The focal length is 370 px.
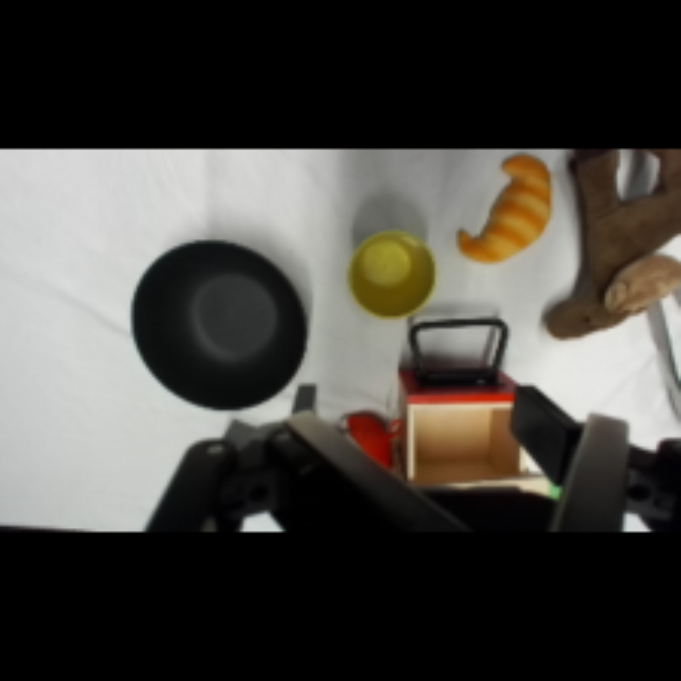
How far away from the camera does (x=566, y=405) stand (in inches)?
17.98

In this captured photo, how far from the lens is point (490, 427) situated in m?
0.458

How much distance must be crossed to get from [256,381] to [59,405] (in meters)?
0.275

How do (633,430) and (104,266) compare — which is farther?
(633,430)

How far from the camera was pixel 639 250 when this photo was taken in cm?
34.9

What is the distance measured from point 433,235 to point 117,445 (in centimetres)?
48.0

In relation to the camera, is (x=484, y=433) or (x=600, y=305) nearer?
(x=600, y=305)

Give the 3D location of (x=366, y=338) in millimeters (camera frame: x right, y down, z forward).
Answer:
(29, -7, 436)

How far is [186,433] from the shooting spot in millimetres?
481

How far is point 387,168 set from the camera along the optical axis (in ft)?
1.249

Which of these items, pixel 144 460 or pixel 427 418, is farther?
pixel 144 460

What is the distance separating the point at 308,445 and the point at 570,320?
0.390 metres

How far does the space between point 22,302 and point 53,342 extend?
0.055 metres

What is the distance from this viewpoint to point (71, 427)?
1.580ft

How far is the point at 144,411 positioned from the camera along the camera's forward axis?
0.473 m

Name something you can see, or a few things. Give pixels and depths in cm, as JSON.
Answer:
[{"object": "cup", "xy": [393, 275], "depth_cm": 40.8}, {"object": "open drawer", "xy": [457, 433], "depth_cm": 46.3}]

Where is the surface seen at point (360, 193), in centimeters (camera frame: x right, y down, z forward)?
(1.9, -16.1, 38.8)

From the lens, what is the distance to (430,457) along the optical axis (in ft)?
1.546
